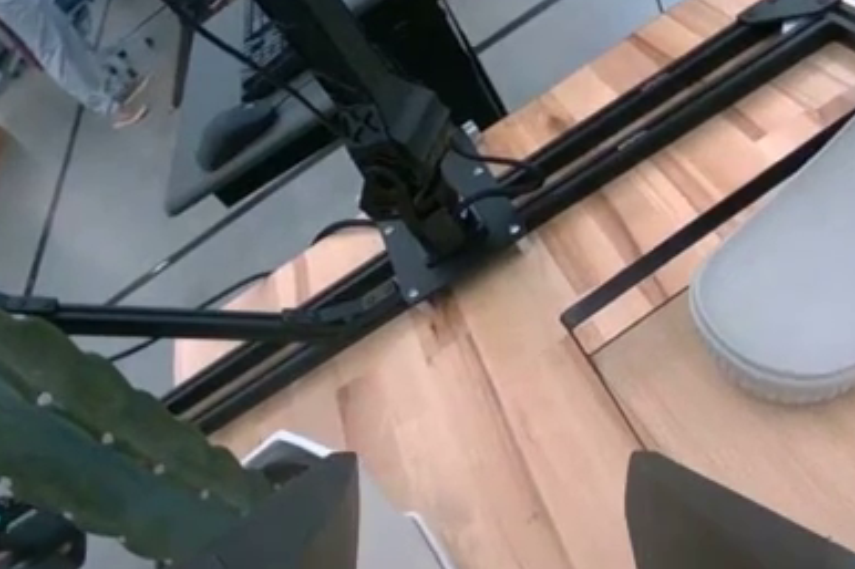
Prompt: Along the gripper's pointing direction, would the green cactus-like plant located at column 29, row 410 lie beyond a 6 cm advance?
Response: Yes.

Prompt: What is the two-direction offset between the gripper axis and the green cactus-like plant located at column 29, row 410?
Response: Left by 16.8 cm, down by 6.1 cm.

